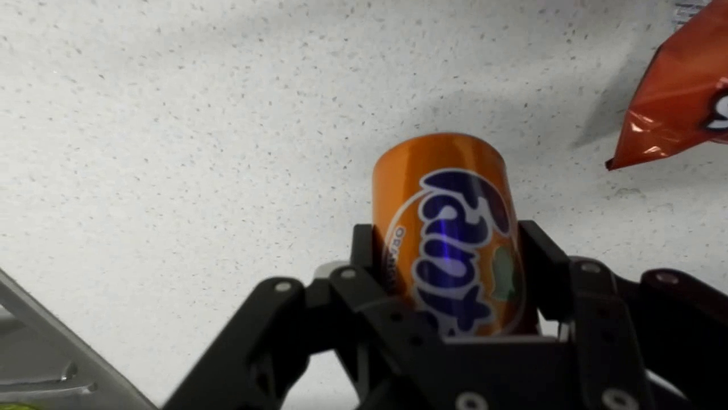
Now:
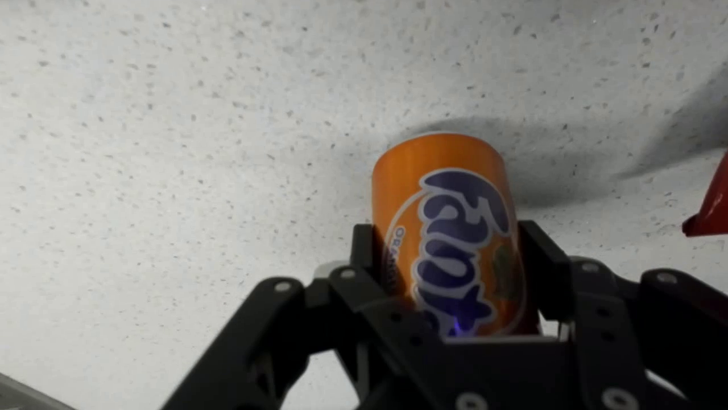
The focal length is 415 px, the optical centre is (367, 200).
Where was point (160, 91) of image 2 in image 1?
[250, 85]
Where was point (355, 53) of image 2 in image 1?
[378, 54]
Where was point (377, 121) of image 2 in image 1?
[393, 103]
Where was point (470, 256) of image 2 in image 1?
moved
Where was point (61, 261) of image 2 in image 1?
[158, 225]
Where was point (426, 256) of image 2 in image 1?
moved
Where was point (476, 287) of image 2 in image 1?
moved
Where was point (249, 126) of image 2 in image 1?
[306, 109]
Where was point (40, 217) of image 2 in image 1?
[152, 185]
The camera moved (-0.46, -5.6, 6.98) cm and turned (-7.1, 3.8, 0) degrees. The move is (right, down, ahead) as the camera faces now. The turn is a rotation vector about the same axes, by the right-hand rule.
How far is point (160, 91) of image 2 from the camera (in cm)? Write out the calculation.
Match in image 1: (250, 85)
Lens distortion: small
Corrected for the turn = (250, 85) rotated by (7.1, -3.8, 0) degrees = (214, 24)
Shift in y = 24 - 91 = -67 px
Pixels from centre = 24 - 200 = -176 px
Depth = (focal length * move down - pixels from centre * move ahead) / shift = (415 * (-5.6) - (-176) * 6.98) / (-67) = (-2324 - (-1228.48)) / (-67) = -1095.52 / (-67) = 16.4 cm
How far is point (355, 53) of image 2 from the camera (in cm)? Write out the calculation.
Match in image 1: (378, 54)
Lens distortion: small
Corrected for the turn = (378, 54) rotated by (7.1, -3.8, 0) degrees = (350, -7)
Shift in y = -7 - 53 = -60 px
Pixels from centre = -7 - 200 = -207 px
Depth = (focal length * move down - pixels from centre * move ahead) / shift = (415 * (-5.6) - (-207) * 6.98) / (-60) = (-2324 - (-1444.86)) / (-60) = -879.14 / (-60) = 14.7 cm
